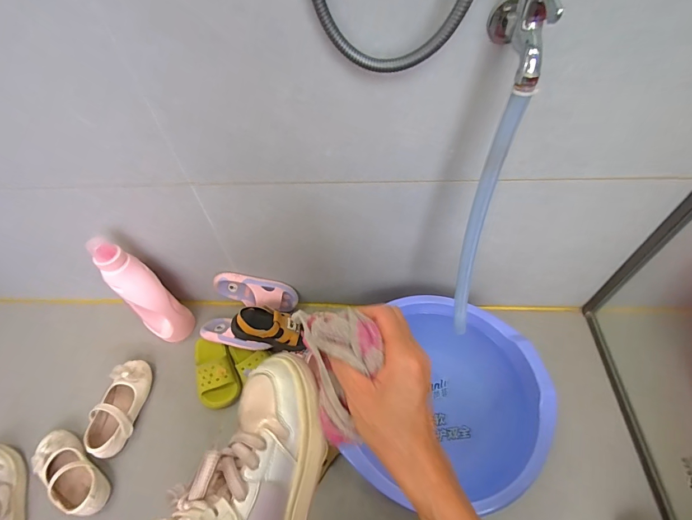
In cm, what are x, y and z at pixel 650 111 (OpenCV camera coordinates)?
(39.7, -19.3, 47.0)

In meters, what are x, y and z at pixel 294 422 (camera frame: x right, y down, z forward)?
(-0.040, 0.125, 0.277)

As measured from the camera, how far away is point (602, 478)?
636 millimetres

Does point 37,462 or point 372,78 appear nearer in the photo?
point 372,78

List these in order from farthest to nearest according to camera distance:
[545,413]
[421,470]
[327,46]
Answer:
[545,413] → [327,46] → [421,470]

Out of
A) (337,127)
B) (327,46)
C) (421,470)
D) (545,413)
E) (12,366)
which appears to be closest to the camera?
(421,470)

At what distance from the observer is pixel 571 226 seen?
64.6cm

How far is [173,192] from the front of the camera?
2.023 feet

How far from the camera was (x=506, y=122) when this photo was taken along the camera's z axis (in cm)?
37.8

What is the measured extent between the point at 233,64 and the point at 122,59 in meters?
0.132

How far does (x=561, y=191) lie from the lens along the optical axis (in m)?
0.575

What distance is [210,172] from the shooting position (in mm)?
578

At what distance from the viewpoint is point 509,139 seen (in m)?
0.391

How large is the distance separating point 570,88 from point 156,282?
76.7 centimetres

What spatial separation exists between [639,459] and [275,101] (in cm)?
85.0

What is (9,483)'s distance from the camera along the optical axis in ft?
2.112

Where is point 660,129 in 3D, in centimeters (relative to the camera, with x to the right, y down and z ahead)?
(42.6, -17.6, 48.9)

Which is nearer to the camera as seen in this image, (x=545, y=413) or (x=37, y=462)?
(x=545, y=413)

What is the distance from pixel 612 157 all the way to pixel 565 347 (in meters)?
0.417

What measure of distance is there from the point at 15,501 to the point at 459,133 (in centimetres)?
96.1

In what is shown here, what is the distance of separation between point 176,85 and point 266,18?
0.146m

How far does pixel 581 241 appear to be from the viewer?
2.231 ft

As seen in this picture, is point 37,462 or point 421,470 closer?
point 421,470
